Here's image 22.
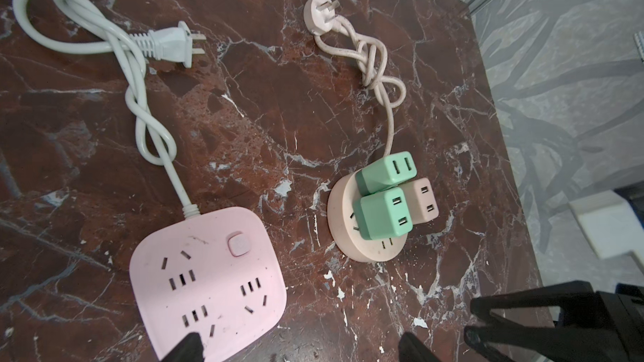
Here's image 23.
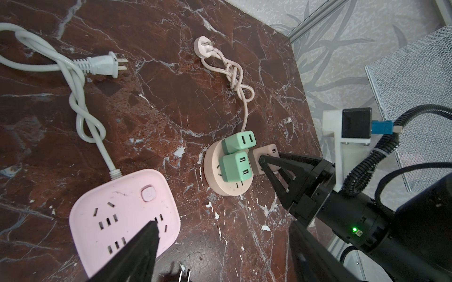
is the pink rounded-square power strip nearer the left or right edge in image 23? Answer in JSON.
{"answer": "left"}

